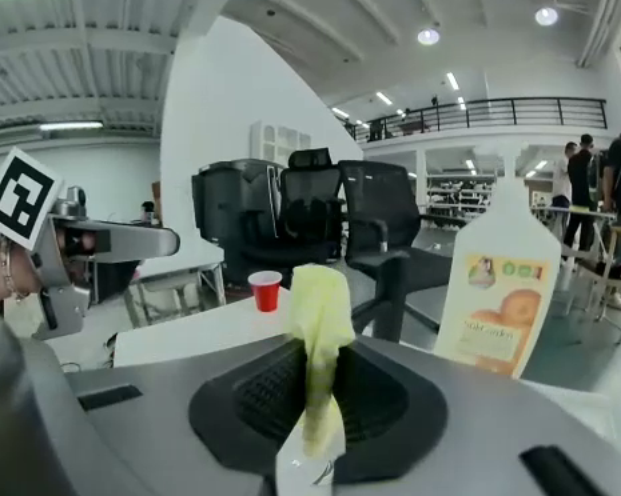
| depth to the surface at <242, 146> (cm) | 247 |
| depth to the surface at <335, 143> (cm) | 369 |
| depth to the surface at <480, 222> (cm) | 15 |
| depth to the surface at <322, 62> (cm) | 513 |
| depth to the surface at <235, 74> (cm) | 210 |
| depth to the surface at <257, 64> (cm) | 229 |
